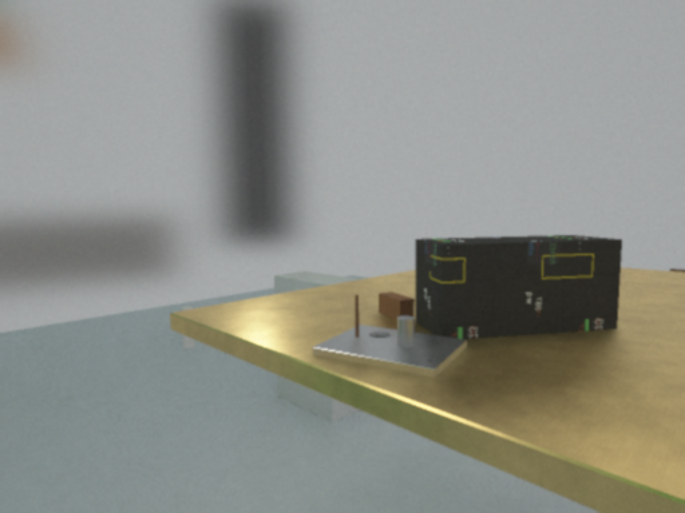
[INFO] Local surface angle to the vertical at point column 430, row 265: 0 deg
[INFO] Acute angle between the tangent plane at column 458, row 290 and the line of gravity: 0 deg
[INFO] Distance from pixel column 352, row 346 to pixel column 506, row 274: 9 inches
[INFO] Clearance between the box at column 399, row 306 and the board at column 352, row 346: 3 inches
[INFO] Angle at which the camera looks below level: 6 deg
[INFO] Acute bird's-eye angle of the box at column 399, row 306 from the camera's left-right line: 65 deg
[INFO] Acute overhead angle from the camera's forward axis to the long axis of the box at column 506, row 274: 80 deg
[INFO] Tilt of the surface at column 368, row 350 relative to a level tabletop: 1 deg
